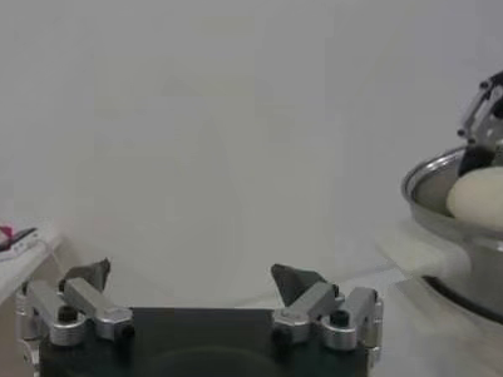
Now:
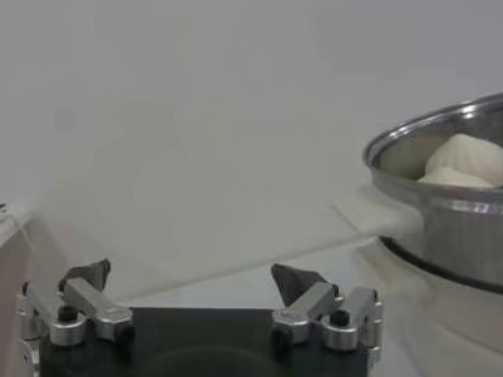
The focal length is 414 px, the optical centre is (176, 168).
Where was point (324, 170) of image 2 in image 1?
[354, 198]
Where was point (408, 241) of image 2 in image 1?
[454, 281]
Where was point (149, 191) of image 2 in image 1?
[178, 216]
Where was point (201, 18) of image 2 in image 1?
[231, 46]
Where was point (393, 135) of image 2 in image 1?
[431, 166]
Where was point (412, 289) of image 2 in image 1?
[457, 330]
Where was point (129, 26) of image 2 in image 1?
[160, 55]
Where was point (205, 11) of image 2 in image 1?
[234, 40]
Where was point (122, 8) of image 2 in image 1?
[153, 37]
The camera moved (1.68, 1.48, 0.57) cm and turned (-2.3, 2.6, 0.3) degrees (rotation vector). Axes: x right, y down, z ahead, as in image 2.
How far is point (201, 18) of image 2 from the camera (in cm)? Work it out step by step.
In image 1: (231, 46)
Lens distortion: small
Without the rotation = (231, 46) rotated by (2.3, -2.6, -0.3) degrees = (212, 28)
Disparity in x = 212 - 201 = 11 px
Pixels from centre = 212 - 176 = 36 px
Depth = (focal length * move right - pixels from centre * move ahead) / disparity = (414 * 1.68 - 36 * 0.57) / 11 = (695.52 - 20.52) / 11 = 675 / 11 = 61.4 cm
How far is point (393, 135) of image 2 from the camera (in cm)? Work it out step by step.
In image 1: (431, 166)
Lens distortion: small
Without the rotation = (431, 166) rotated by (2.3, -2.6, -0.3) degrees = (406, 148)
Disparity in x = 406 - 393 = 13 px
Pixels from centre = 406 - 176 = 230 px
Depth = (focal length * move right - pixels from centre * move ahead) / disparity = (414 * 1.68 - 230 * 0.57) / 13 = (695.52 - 131.1) / 13 = 564.42 / 13 = 43.4 cm
